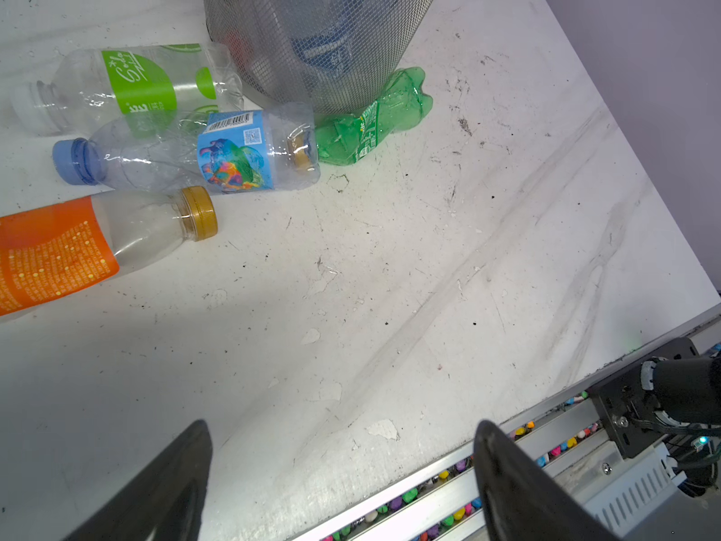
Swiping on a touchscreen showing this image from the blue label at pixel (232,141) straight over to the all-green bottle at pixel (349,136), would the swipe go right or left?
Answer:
right
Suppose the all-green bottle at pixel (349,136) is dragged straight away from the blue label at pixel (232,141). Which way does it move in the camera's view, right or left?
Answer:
right
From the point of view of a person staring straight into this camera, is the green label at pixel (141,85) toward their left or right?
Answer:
right
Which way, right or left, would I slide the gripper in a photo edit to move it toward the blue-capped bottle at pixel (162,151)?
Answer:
left
